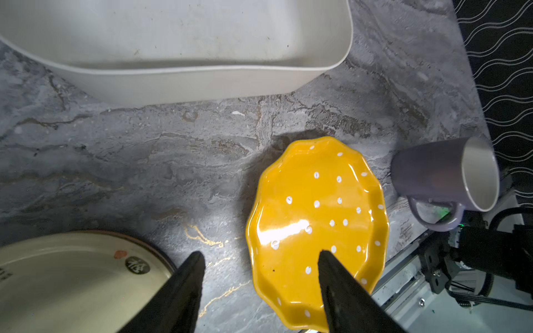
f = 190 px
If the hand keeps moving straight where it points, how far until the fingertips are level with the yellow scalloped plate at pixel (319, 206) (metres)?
About 0.115 m
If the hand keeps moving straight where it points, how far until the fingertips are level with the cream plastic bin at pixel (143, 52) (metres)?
About 0.144 m
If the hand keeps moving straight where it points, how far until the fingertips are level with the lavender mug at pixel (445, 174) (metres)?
About 0.132 m
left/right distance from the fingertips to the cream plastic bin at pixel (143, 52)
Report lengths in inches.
Left: 4.4 in
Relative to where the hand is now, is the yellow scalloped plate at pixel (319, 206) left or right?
Right
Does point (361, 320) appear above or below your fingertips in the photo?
Below
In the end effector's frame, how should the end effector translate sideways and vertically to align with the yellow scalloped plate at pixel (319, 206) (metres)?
Right: 0.071 m; down: 0.063 m
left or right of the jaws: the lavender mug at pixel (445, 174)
Right
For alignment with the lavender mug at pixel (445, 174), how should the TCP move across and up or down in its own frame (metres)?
Right: 0.228 m; down: 0.033 m
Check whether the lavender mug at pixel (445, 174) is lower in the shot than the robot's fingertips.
No
